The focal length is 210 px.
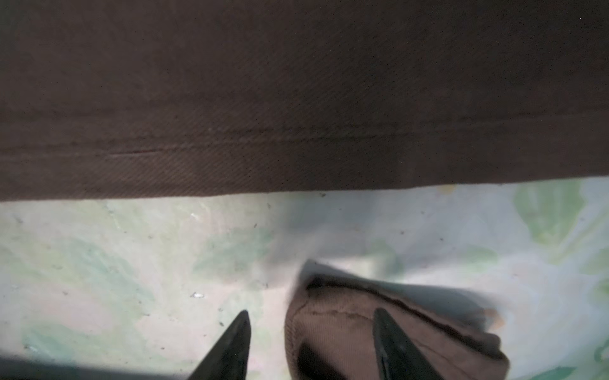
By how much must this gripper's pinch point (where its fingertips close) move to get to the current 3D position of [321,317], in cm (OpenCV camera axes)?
(0.7, 0.7, 1.6)

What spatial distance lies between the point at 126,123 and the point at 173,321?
97mm

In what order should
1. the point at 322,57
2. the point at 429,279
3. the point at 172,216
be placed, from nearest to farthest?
the point at 322,57
the point at 172,216
the point at 429,279

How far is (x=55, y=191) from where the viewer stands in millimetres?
77

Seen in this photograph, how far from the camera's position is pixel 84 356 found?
0.409 feet

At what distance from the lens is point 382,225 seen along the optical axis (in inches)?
3.64

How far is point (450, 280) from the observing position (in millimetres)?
109

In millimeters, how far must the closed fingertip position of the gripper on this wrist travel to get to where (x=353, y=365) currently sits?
59

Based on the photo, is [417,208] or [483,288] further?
[483,288]

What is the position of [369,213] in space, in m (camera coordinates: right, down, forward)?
(0.025, 0.006, 0.089)

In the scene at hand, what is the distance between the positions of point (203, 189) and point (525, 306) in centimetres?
17.8

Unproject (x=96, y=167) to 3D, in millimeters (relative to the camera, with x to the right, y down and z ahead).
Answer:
(-74, -10, 75)

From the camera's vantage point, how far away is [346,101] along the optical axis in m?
0.069

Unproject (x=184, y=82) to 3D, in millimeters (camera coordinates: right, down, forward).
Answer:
(-38, -33, 65)

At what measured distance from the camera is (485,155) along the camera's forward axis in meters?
0.079

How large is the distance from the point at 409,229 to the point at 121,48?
11.5 centimetres

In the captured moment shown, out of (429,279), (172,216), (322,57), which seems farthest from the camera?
(429,279)

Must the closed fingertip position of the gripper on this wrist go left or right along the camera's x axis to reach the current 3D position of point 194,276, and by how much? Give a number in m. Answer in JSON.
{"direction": "left", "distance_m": 0.053}

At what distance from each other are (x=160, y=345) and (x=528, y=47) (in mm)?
203

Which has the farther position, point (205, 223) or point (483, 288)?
point (483, 288)

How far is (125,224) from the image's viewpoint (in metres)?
0.087

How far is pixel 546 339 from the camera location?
5.41 inches

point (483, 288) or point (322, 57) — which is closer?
point (322, 57)

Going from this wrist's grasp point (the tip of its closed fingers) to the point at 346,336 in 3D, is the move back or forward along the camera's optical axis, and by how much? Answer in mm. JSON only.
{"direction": "forward", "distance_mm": 22}

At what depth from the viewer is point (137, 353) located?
12.5 centimetres

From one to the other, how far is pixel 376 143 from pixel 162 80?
0.070m

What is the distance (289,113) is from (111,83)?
0.054 meters
